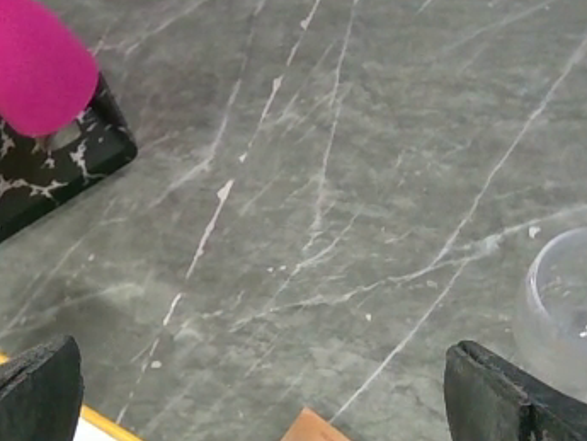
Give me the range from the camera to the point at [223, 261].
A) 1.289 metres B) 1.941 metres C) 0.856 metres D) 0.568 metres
D
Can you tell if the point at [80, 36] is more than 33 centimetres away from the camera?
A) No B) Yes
B
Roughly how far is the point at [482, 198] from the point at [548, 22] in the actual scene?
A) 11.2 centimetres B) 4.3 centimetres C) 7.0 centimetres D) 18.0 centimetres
D
